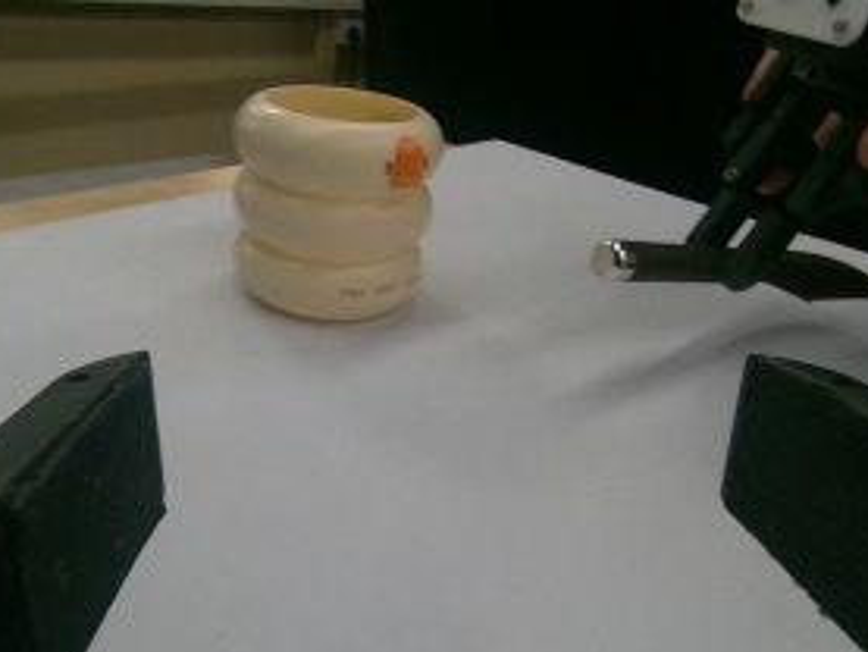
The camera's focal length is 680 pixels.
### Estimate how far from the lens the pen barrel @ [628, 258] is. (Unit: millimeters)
295 mm.

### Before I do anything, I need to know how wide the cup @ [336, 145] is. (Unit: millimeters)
96 mm.

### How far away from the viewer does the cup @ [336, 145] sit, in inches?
11.8 in.

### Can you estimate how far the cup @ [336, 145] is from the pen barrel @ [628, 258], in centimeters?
13.7 cm.

